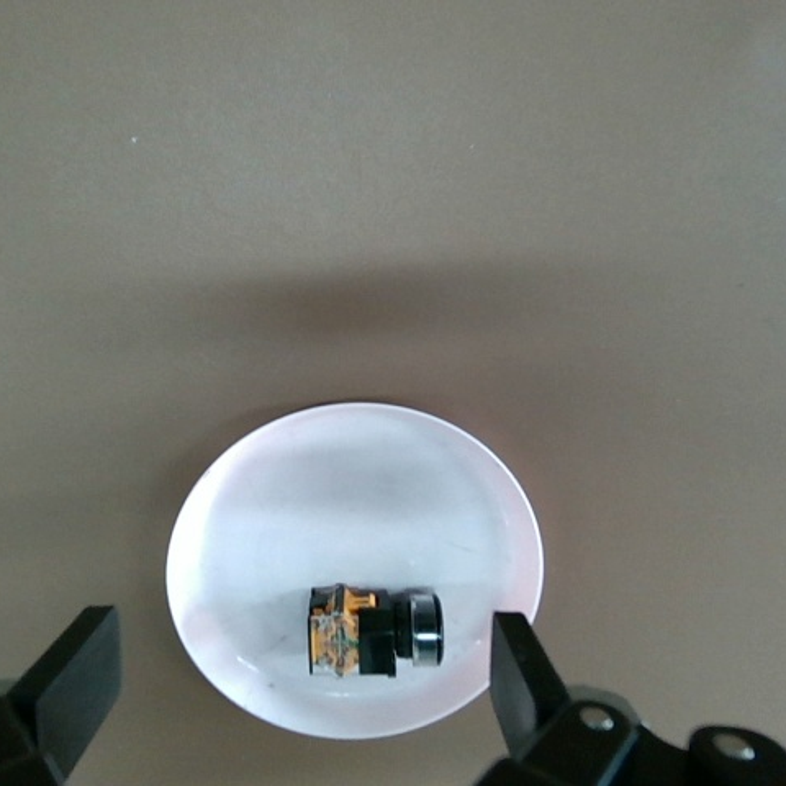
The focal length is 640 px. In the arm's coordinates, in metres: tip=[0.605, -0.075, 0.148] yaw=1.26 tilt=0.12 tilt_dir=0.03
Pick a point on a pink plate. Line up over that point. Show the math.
Pink plate: pixel (349, 493)
Where the gripper would land: (315, 452)
Error right in the picture ≈ 0.016 m
Error up in the picture ≈ -0.023 m
Picture right, in the arm's axes = (cos(yaw), sin(yaw)) = (cos(1.26), sin(1.26)) = (0.306, 0.952)
Picture up, in the arm's axes = (-sin(yaw), cos(yaw)) = (-0.952, 0.306)
Move = error right × picture right + error up × picture up = 0.016 × (0.306, 0.952) + (-0.023) × (-0.952, 0.306) = (0.027, 0.008) m
Target = tip + move = (0.605, -0.075) + (0.027, 0.008) = (0.632, -0.067) m
Distance to move = √(0.027² + 0.008²) = 0.028 m
Lined up before moving (within 0.02 m)? 0.028 ≥ 0.02, so no
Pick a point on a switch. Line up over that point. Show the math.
Switch: pixel (369, 629)
Where the gripper would land: (315, 452)
Error right in the picture ≈ 0.024 m
Error up in the picture ≈ -0.084 m
Picture right, in the arm's axes = (cos(yaw), sin(yaw)) = (cos(1.26), sin(1.26)) = (0.306, 0.952)
Picture up, in the arm's axes = (-sin(yaw), cos(yaw)) = (-0.952, 0.306)
Move = error right × picture right + error up × picture up = 0.024 × (0.306, 0.952) + (-0.084) × (-0.952, 0.306) = (0.087, -0.003) m
Target = tip + move = (0.605, -0.075) + (0.087, -0.003) = (0.692, -0.078) m
Distance to move = √(0.087² + (-0.003)²) = 0.087 m
Lined up before moving (within 0.02 m)? 0.087 ≥ 0.02, so no
